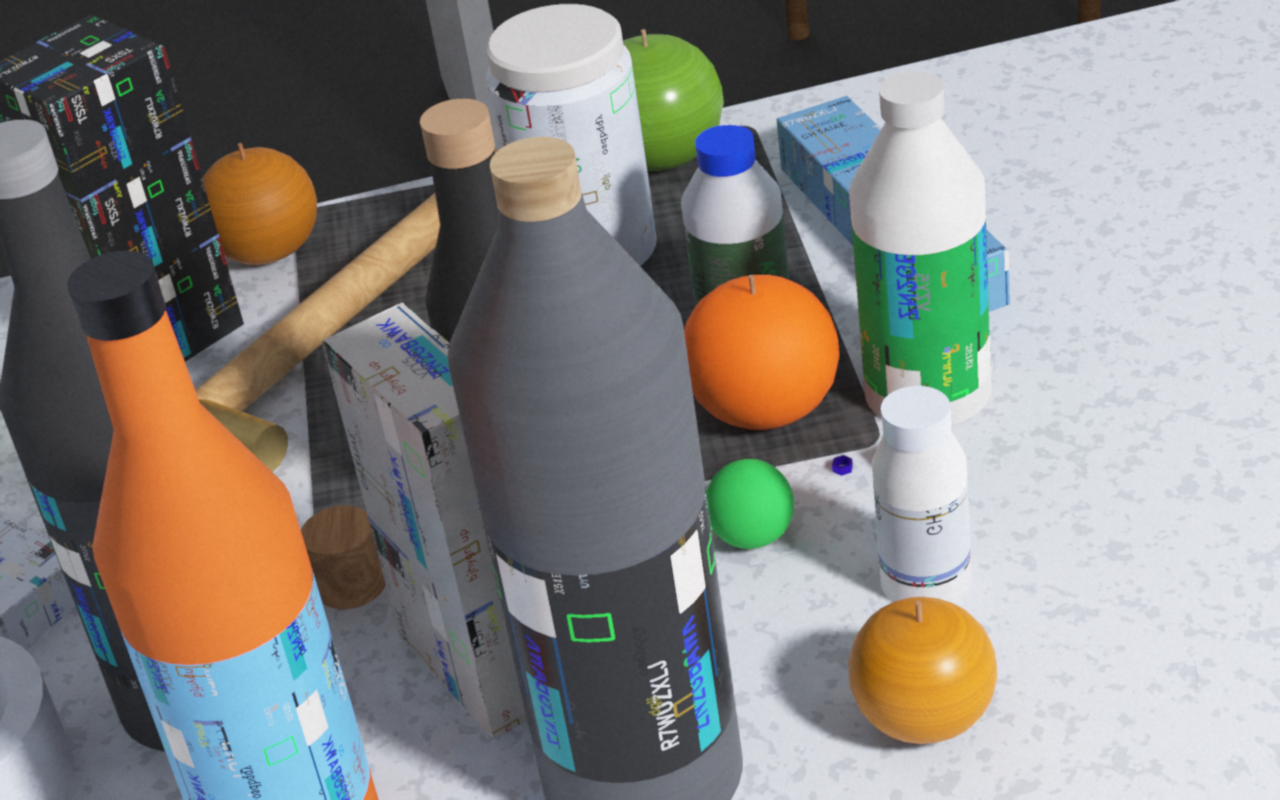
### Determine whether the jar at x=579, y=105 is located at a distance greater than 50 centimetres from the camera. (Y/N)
Y

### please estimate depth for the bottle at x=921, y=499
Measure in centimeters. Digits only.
96.7

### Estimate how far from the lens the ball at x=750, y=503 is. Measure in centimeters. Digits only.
102.8

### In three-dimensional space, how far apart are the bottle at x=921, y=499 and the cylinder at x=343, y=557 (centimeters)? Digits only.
27.5

